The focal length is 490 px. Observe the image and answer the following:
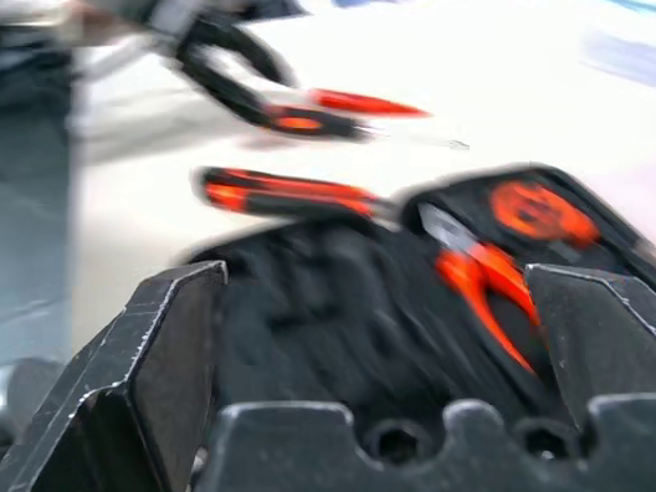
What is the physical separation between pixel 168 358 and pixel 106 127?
1.510 feet

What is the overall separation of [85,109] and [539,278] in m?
0.507

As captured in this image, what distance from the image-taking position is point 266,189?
14.69 inches

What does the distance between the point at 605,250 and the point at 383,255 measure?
13.9cm

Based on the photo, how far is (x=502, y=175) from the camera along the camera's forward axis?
349 millimetres

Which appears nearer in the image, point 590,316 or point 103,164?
point 590,316

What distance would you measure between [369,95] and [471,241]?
0.237 m

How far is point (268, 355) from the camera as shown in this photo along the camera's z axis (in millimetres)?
280

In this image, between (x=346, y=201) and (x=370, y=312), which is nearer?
(x=370, y=312)

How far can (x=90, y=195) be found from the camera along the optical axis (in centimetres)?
40.4

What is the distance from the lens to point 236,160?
42.3 cm

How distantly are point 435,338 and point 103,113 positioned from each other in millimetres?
397

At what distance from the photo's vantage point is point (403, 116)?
0.459 meters

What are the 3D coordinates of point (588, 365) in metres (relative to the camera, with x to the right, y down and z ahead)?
(0.043, 0.020, 0.079)

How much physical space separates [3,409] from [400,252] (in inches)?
13.09

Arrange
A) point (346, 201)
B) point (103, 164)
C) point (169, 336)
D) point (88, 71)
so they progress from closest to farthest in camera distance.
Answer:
1. point (169, 336)
2. point (346, 201)
3. point (103, 164)
4. point (88, 71)

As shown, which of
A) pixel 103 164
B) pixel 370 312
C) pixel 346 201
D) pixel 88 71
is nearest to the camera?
pixel 370 312

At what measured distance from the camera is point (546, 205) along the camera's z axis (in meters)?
0.325

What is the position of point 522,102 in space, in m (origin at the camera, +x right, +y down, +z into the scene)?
(0.186, -0.137, 0.468)

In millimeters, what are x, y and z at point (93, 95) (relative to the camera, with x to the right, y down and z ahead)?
(-238, -154, 514)

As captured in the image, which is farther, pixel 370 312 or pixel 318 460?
pixel 370 312

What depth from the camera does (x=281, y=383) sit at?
253 millimetres

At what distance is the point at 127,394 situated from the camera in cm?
5.8
